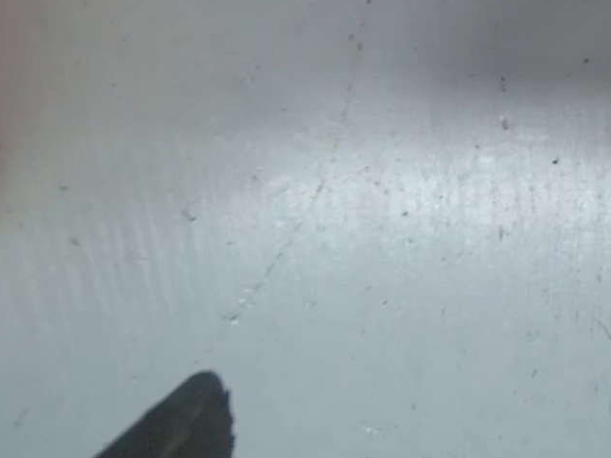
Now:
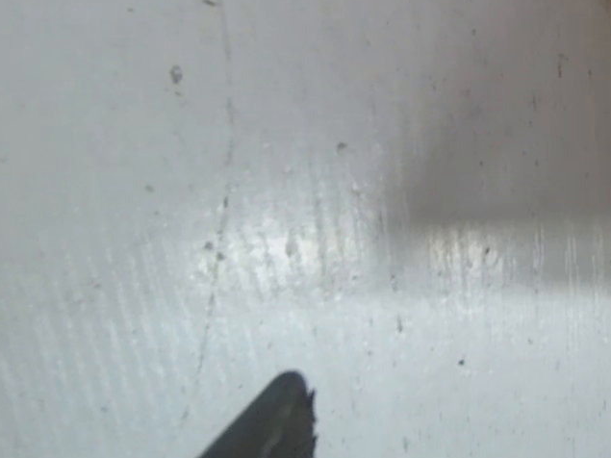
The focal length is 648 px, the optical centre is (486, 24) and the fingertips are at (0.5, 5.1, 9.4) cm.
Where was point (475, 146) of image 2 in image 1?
out of view
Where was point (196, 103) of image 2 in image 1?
out of view
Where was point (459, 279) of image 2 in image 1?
[558, 87]
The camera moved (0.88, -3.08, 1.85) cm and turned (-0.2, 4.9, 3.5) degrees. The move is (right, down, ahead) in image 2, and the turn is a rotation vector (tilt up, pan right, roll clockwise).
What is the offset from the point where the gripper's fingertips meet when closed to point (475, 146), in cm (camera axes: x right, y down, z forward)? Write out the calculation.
Same point in image 1: out of view, so can't triangulate
Depth by eye ≈ 10.5 cm
Right of the camera = (x - centre x) * depth / focal length = (475 - 486) * 10.5 / 648 = -0.2 cm
Down from the camera = (y - centre y) * depth / focal length = (146 - 24) * 10.5 / 648 = 2.0 cm
Offset = (right, down, depth) - fingertips = (-0.2, 2.0, 10.5) - (0.5, 5.1, 9.4) = (-0.7, -3.1, 1.1) cm
Would closing now pinch that exact spot? no
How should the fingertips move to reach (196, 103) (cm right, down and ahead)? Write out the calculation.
Same point in image 1: out of view, so can't triangulate
Depth by eye ≈ 10.4 cm
Right of the camera = (x - centre x) * depth / focal length = (196 - 486) * 10.4 / 648 = -4.7 cm
Down from the camera = (y - centre y) * depth / focal length = (103 - 24) * 10.4 / 648 = 1.3 cm
Offset = (right, down, depth) - fingertips = (-4.7, 1.3, 10.4) - (0.5, 5.1, 9.4) = (-5.2, -3.8, 1.0) cm
Would closing now pinch that exact spot? no
